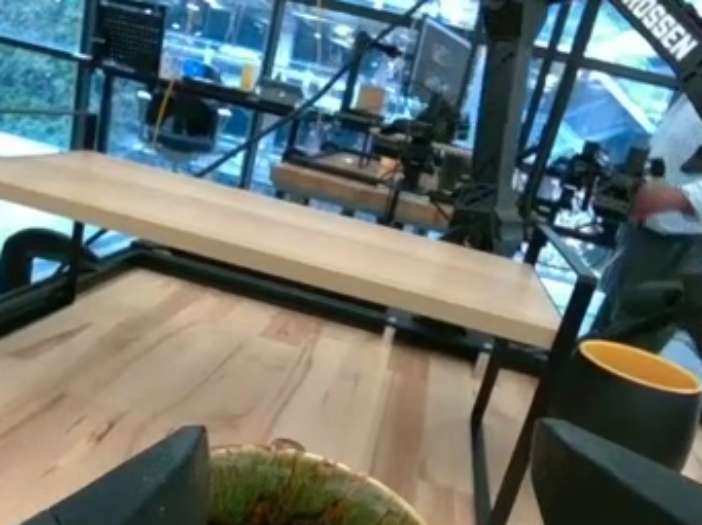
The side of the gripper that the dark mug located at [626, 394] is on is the right.
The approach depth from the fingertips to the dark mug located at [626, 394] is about 31.7 cm.
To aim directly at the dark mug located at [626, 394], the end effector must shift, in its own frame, down.
